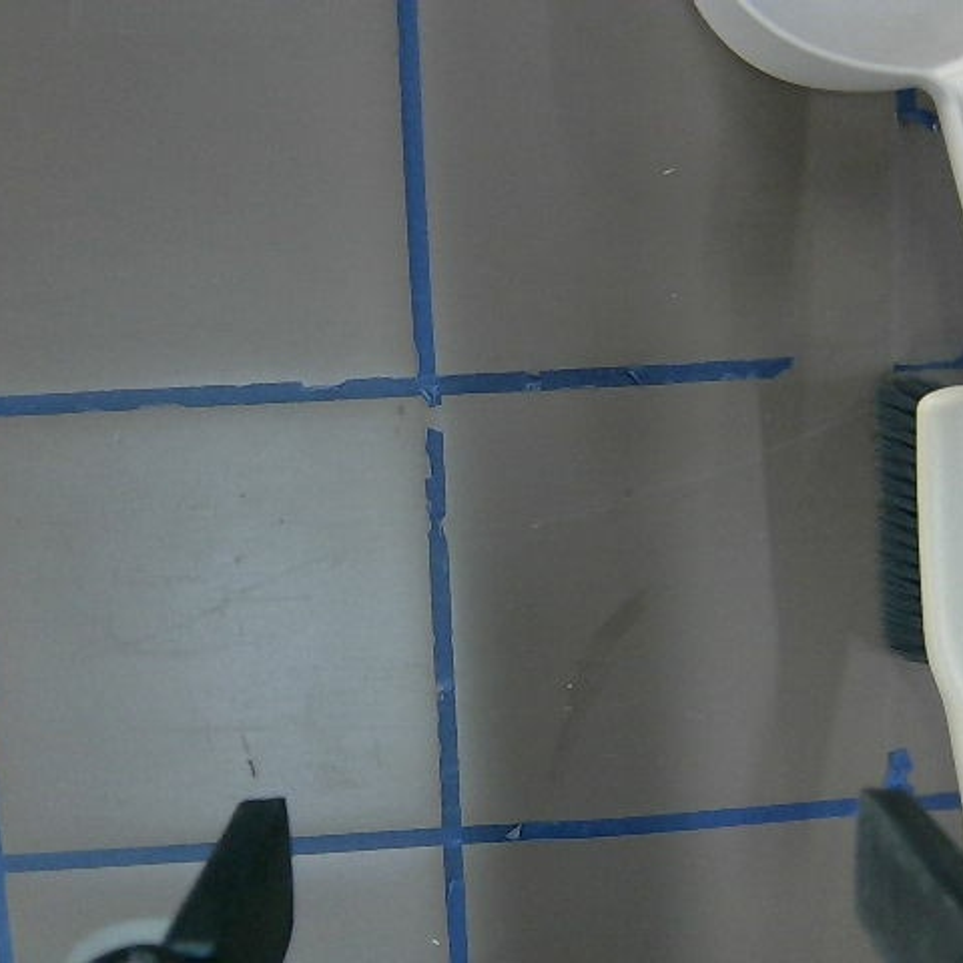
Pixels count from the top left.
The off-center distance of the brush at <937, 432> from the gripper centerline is 19 centimeters to the right.
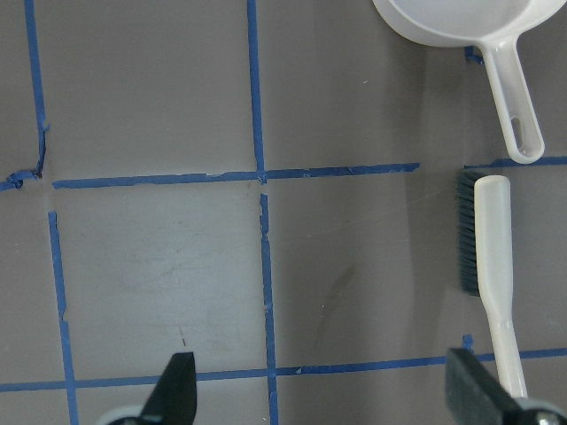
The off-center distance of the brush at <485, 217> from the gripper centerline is 19 centimeters to the right.
